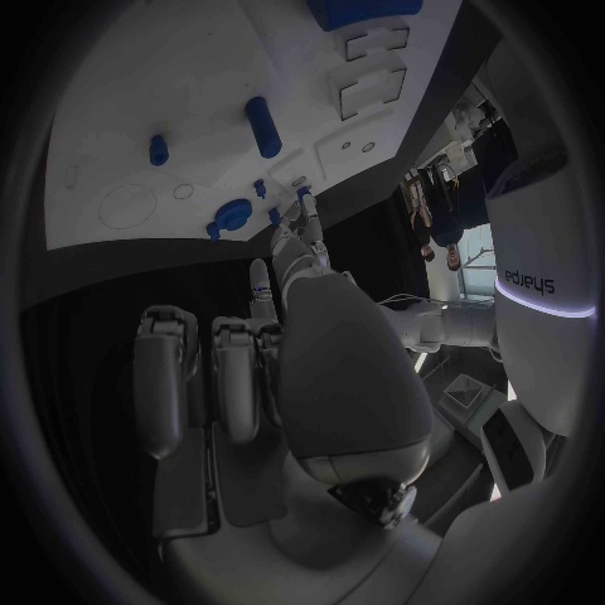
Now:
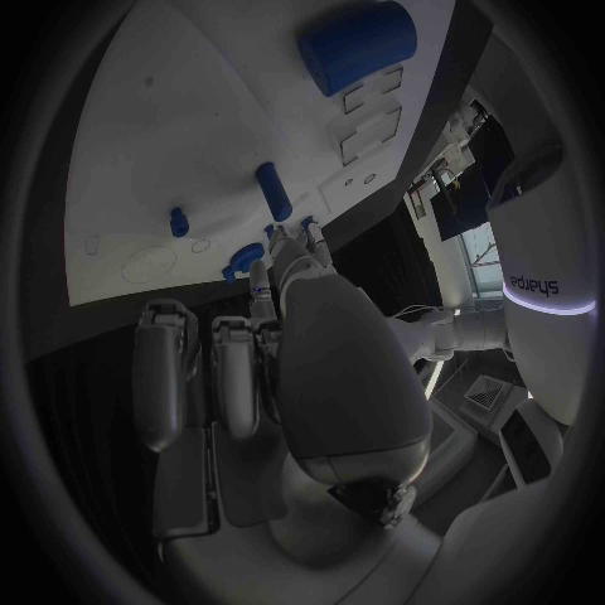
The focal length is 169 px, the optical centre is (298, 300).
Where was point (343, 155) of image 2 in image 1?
[342, 107]
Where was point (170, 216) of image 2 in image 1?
[150, 142]
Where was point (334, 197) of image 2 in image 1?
[330, 160]
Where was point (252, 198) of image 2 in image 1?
[241, 138]
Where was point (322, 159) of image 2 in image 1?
[319, 111]
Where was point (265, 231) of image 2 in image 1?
[254, 186]
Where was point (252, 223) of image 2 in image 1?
[240, 171]
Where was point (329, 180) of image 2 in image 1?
[326, 139]
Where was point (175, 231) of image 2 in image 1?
[153, 158]
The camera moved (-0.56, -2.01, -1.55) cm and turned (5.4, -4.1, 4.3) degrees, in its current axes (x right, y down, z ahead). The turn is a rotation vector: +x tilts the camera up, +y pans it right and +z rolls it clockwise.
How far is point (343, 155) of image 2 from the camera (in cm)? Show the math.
In image 1: (342, 107)
Lens distortion: too large to triangulate
Depth ≈ 13.4 cm
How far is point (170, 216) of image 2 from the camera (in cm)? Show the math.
In image 1: (150, 142)
Lens distortion: too large to triangulate
Depth ≈ 10.0 cm
